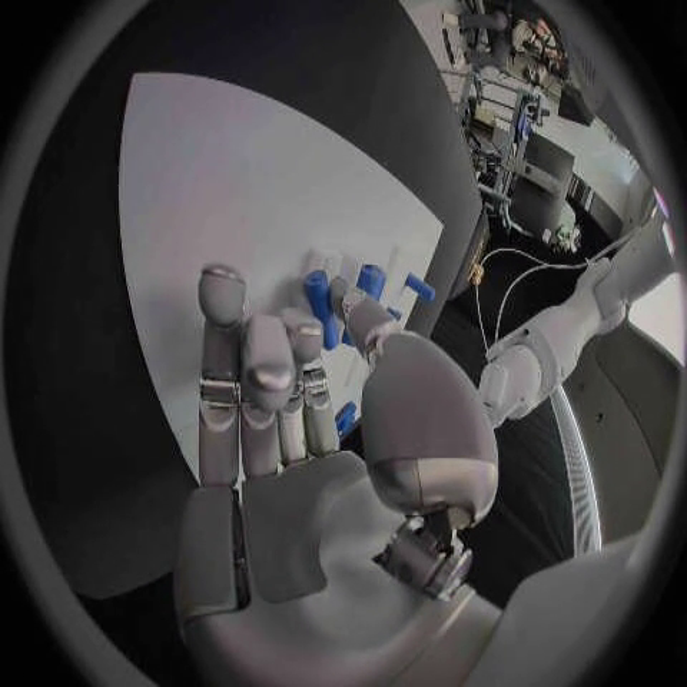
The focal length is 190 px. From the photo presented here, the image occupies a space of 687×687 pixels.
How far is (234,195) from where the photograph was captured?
0.07m

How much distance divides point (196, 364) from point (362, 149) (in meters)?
0.16

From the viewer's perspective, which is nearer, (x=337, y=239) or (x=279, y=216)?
(x=279, y=216)

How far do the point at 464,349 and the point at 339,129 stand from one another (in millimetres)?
2532

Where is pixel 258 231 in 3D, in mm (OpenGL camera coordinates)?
(-42, 48, -90)

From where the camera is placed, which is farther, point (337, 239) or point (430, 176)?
point (430, 176)

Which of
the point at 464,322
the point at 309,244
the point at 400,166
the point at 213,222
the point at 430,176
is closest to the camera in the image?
the point at 213,222

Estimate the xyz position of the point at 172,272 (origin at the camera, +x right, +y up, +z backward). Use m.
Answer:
(-0.079, 0.027, -0.068)

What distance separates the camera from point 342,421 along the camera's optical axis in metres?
0.31

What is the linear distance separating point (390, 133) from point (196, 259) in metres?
0.15

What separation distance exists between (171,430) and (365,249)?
0.639 ft

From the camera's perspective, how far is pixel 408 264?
229 mm

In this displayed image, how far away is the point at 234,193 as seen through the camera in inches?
2.85

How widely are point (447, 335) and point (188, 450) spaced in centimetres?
251.7

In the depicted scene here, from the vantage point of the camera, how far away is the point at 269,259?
0.10 metres

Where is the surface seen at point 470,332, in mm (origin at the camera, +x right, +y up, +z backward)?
(1815, 111, -2280)

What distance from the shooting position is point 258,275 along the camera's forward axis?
0.10 m

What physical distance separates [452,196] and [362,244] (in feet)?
0.79

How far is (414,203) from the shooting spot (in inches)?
6.92

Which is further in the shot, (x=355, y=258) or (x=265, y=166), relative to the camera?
(x=355, y=258)

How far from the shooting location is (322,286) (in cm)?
11.8

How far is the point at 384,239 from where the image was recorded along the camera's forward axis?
168 millimetres

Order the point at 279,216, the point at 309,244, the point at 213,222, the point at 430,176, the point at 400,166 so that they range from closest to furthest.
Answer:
the point at 213,222, the point at 279,216, the point at 309,244, the point at 400,166, the point at 430,176
